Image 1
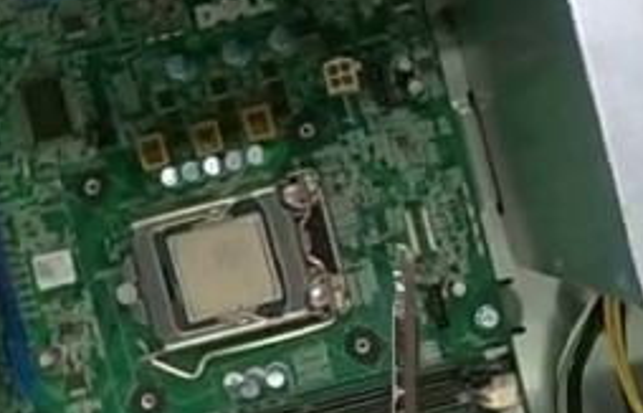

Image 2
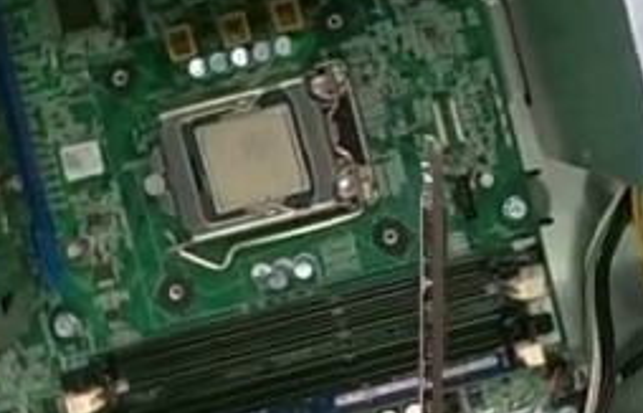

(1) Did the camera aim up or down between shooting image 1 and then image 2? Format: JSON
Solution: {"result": "down"}
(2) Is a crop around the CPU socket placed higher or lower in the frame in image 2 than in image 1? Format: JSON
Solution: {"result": "higher"}
